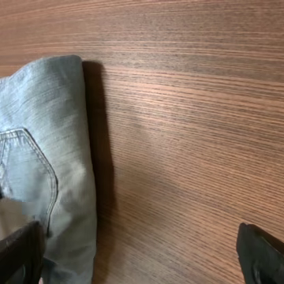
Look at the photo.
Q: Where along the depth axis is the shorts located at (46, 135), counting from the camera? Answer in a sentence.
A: The shorts located at (46, 135) sit about 251mm away.
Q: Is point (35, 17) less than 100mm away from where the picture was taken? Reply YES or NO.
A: NO.
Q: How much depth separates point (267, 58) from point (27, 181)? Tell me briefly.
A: Just about 94mm.
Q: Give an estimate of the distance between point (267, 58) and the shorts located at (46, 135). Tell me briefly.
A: Roughly 203mm in a straight line.
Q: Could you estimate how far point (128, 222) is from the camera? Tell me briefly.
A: Around 249mm.
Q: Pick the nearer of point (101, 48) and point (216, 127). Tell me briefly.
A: point (216, 127)
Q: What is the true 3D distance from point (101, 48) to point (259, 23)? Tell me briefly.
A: Close to 147mm.
